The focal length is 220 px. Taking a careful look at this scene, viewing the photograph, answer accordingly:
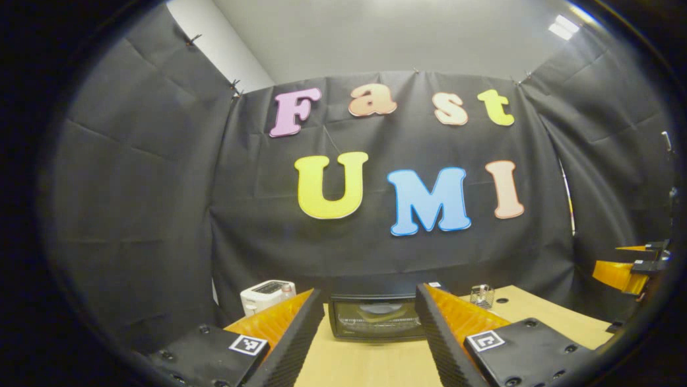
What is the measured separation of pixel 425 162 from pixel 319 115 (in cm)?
64.3

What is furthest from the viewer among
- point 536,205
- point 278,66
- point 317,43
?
point 278,66

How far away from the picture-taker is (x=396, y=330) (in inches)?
19.40

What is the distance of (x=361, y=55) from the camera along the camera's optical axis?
2.119m

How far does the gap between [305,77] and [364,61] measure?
876mm

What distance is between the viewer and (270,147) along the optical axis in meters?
1.097

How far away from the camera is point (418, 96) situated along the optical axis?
1021 mm

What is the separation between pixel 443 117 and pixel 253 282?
4.518 feet

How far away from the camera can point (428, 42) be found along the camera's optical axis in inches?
67.58

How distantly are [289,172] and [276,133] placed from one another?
30.6 cm

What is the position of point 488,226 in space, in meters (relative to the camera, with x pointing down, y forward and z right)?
(0.174, 0.785, 0.652)

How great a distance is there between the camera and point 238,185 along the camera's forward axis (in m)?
1.054

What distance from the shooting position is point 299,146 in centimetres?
106.6

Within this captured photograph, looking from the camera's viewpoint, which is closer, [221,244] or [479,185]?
[479,185]

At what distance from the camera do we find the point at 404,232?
863 millimetres

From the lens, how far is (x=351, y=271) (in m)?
0.857

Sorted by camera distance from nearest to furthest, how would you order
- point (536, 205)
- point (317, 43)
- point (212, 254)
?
point (536, 205), point (212, 254), point (317, 43)

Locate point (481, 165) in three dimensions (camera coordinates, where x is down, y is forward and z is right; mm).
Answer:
(-158, 859, 665)

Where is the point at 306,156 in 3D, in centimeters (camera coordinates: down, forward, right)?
(-20.8, 103.6, -18.8)

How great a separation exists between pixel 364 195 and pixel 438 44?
2377 millimetres

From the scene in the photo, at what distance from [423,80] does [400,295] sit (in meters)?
1.278

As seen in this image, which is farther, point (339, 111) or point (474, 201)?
point (339, 111)
